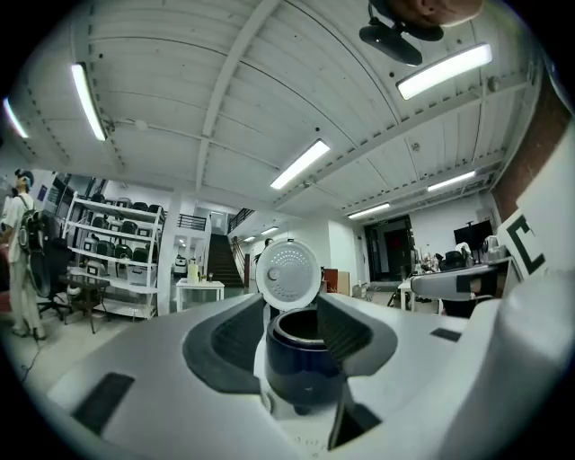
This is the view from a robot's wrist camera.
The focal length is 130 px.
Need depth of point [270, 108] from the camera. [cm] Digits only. 132
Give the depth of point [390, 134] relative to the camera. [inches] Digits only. 57
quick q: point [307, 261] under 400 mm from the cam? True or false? false
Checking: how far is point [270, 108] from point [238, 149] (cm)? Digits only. 85
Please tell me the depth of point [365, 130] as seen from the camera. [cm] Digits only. 157
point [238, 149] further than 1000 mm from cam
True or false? true
